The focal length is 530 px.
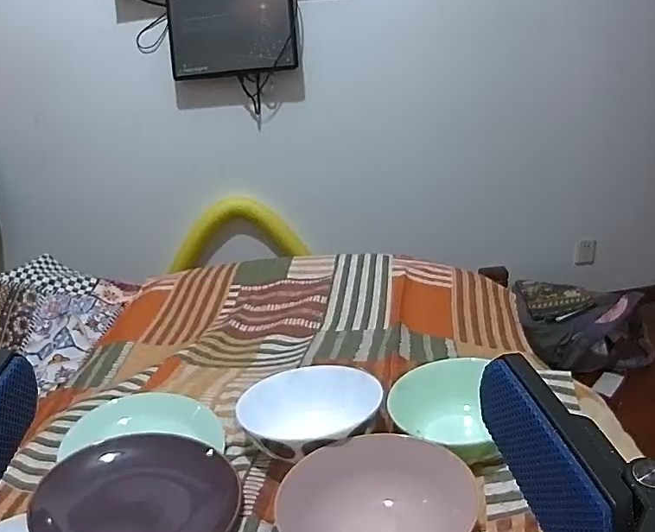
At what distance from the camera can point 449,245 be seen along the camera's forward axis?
6.026ft

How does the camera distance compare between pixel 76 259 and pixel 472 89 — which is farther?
pixel 76 259

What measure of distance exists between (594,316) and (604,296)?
0.104 meters

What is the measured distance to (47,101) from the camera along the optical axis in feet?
5.265

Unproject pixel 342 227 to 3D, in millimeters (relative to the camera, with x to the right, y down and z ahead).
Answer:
(51, -128, 1799)

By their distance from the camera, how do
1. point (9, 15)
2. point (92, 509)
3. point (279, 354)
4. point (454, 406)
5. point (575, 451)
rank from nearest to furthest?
point (575, 451) < point (92, 509) < point (454, 406) < point (279, 354) < point (9, 15)

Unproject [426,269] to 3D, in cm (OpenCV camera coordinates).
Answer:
(18.7, 0.7, 100.0)

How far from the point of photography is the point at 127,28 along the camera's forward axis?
5.057ft

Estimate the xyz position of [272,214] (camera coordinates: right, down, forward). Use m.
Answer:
(-0.181, -0.170, 1.760)

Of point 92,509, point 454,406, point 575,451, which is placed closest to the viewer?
point 575,451

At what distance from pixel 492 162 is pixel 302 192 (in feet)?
2.157

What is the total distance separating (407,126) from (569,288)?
76.1 centimetres

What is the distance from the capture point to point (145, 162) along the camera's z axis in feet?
5.567

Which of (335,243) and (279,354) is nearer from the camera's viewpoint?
(279,354)

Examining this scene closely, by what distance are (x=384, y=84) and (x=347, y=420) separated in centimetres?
133.4

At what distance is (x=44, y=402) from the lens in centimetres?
73.3

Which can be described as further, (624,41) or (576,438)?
(624,41)

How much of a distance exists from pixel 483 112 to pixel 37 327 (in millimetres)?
1469

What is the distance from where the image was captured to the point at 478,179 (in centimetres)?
176.1

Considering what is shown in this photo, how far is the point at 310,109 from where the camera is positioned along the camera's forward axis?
165.9 centimetres

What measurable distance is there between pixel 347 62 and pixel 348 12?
164 mm

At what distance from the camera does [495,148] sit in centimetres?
172.6

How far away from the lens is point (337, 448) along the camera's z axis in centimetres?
45.1
